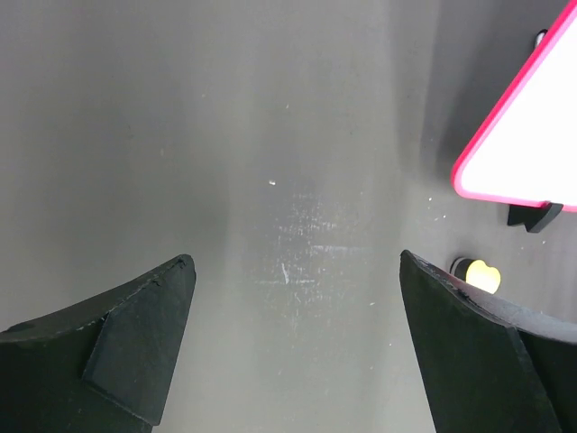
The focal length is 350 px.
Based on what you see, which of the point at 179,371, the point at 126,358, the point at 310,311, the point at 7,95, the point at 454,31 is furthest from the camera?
the point at 454,31

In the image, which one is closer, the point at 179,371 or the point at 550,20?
the point at 179,371

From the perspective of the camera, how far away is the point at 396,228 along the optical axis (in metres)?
0.265

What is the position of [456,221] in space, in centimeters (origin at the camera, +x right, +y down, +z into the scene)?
(13.4, 0.4, 28.7)

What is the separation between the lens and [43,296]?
18.4cm

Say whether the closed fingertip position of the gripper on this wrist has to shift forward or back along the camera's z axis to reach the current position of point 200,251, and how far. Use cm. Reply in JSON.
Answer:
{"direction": "forward", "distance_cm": 6.3}

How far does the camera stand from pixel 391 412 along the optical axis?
284 mm

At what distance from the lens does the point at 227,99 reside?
0.685 feet

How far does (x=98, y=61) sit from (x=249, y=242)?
0.423 feet

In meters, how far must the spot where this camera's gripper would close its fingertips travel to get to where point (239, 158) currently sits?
0.092

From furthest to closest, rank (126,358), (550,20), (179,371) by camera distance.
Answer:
(550,20)
(179,371)
(126,358)

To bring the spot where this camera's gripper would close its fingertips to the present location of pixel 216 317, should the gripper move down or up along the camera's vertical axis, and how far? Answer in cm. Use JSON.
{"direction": "down", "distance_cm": 4.4}

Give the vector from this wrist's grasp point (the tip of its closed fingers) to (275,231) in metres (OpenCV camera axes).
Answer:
(-0.012, -0.010, 0.080)

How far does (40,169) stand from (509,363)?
0.691 feet

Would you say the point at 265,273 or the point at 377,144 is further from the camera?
the point at 377,144

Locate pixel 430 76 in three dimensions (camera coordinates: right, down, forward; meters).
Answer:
(0.103, -0.105, 0.262)

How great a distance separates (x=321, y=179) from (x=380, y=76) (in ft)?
0.281

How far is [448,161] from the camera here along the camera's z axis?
277 mm

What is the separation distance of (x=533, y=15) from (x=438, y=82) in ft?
0.391

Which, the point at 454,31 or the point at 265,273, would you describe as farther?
the point at 454,31

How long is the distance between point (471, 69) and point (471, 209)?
112mm

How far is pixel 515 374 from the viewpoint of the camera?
0.226ft

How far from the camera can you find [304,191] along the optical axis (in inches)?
9.20

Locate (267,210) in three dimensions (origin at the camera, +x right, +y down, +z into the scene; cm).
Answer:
(-1.6, -0.4, 22.5)

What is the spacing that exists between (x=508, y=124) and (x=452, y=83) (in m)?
0.075

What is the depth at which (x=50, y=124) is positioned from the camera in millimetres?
178

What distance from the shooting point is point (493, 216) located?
30.3 centimetres
